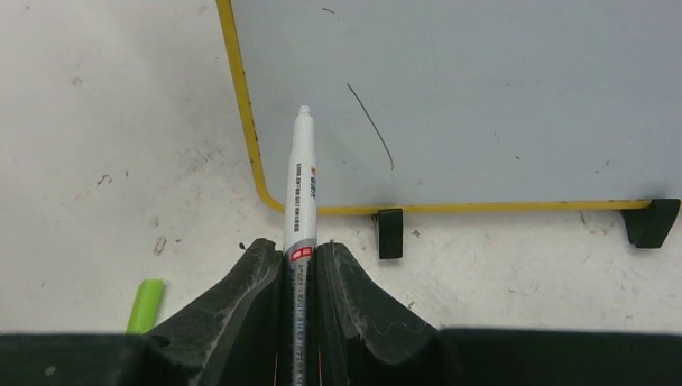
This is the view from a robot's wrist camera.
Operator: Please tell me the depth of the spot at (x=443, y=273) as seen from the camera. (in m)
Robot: 0.281 metres
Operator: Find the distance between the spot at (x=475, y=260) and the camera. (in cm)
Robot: 28.3 centimetres
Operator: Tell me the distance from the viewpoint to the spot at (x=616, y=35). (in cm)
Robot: 20.0 centimetres
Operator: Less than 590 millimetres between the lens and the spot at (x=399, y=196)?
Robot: Yes
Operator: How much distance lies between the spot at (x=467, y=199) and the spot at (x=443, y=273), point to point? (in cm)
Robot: 4.5 centimetres
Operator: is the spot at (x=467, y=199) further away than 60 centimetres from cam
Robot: No
